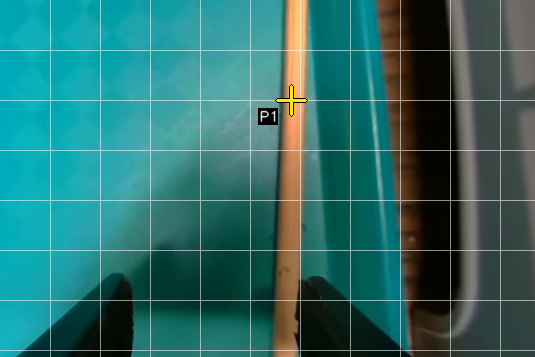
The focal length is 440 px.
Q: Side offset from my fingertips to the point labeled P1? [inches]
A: 0.9 inches right
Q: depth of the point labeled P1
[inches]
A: ~5.2 inches
